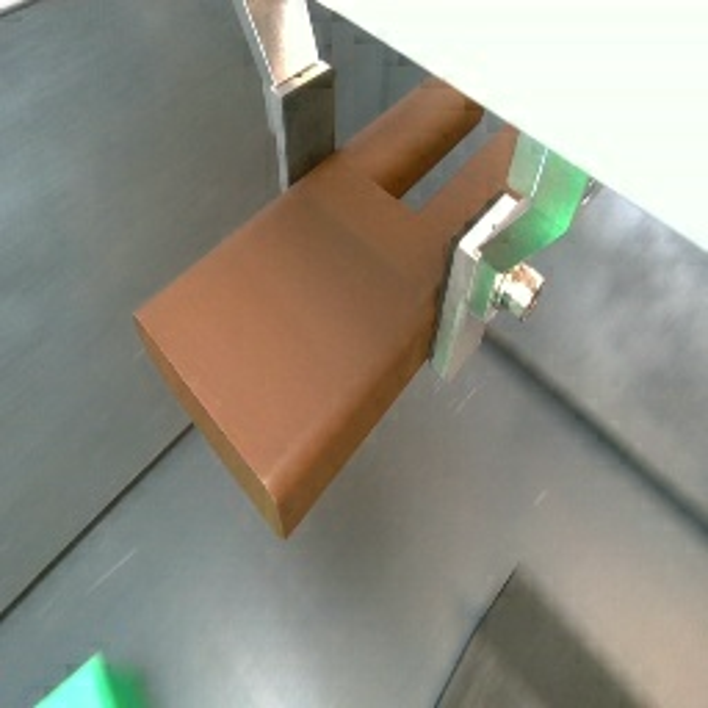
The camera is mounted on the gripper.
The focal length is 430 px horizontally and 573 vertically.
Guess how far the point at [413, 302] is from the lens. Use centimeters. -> Around 12.7 centimeters
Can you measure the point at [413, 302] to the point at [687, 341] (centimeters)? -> Around 26.1 centimeters
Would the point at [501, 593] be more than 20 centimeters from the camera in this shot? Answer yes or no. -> Yes
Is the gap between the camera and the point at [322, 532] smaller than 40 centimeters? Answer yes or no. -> Yes
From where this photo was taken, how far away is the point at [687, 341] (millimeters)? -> Around 286 millimeters
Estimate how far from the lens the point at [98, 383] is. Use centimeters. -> Around 27.3 centimeters
